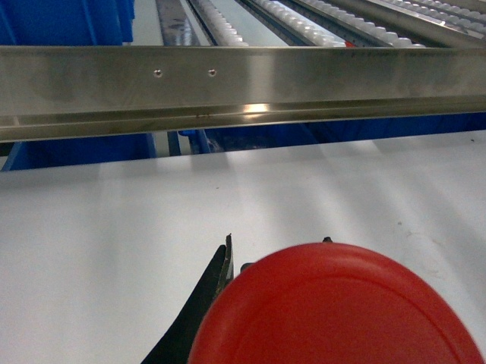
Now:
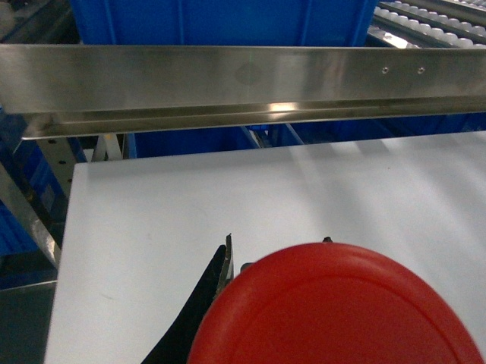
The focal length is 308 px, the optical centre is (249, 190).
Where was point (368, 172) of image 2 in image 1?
[187, 192]
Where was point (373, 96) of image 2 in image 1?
[156, 104]
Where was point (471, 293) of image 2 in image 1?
hidden
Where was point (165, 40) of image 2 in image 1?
out of view
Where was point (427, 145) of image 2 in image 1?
[282, 158]
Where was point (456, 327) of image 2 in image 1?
on the gripper
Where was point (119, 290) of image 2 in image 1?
out of view
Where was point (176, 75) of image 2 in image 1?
out of view
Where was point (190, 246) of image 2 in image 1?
out of view
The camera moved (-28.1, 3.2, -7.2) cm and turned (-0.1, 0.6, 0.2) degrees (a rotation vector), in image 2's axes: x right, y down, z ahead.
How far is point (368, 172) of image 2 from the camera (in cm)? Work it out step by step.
In image 1: (187, 192)
Lens distortion: small
Without the rotation = (187, 192) rotated by (0.1, -0.6, -0.2) degrees = (184, 192)
Parallax in x = 184 - 368 = -184 px
Pixels from centre = 184 - 249 = -65 px
Depth = (focal length * move right - pixels from centre * move ahead) / parallax = (308 * (-28.1) - (-65) * (-7.2)) / (-184) = (-8654.8 - 468) / (-184) = -9122.8 / (-184) = 49.6 cm
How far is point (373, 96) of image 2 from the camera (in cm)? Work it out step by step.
In image 1: (156, 104)
Lens distortion: small
Without the rotation = (156, 104) rotated by (0.1, -0.6, -0.2) degrees = (152, 103)
Parallax in x = 152 - 373 = -221 px
Pixels from centre = 152 - 249 = -97 px
Depth = (focal length * move right - pixels from centre * move ahead) / parallax = (308 * (-28.1) - (-97) * (-7.2)) / (-221) = (-8654.8 - 698.4) / (-221) = -9353.2 / (-221) = 42.3 cm
